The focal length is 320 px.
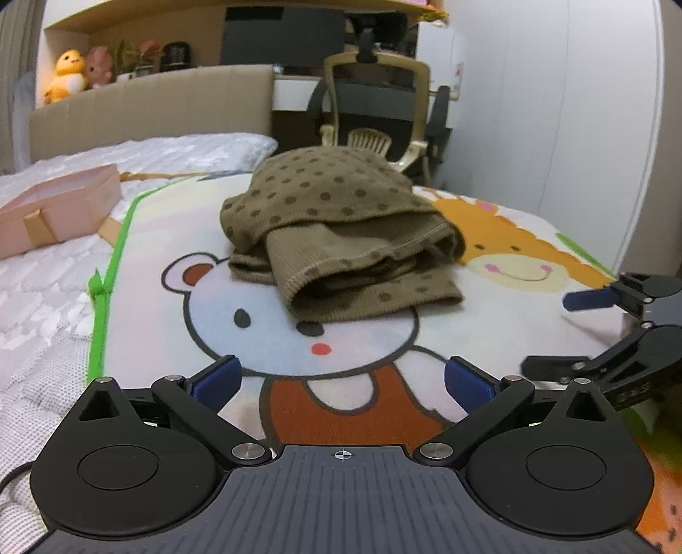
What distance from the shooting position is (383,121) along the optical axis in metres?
1.319

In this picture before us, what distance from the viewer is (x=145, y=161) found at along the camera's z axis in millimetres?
753

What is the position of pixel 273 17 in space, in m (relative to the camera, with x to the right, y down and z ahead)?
(-0.398, -1.525, 1.319)

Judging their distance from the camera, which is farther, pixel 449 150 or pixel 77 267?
pixel 449 150

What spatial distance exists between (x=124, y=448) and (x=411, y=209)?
27.4 cm

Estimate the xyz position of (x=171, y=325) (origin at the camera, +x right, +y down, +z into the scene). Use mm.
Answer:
(-121, 29, 202)

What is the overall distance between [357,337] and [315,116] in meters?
1.370

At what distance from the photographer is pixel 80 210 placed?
305mm

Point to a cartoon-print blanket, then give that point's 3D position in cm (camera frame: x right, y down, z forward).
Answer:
(264,324), at (-5.4, 2.8, 21.8)

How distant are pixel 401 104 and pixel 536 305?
55.32 inches

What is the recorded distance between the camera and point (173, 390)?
0.079 m

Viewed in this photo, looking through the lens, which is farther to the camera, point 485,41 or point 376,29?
point 485,41

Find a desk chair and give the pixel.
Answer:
(380, 115)

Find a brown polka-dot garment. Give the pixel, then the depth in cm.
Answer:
(341, 230), 27.2 cm

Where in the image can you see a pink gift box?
(56, 209)

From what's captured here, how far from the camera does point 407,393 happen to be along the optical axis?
0.178 metres

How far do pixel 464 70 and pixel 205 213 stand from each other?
1601mm

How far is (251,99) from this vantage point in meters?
1.219

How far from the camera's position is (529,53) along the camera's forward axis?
81.7cm

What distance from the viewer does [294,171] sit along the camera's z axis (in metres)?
0.307

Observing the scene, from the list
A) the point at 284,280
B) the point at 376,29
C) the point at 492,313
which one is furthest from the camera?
the point at 376,29
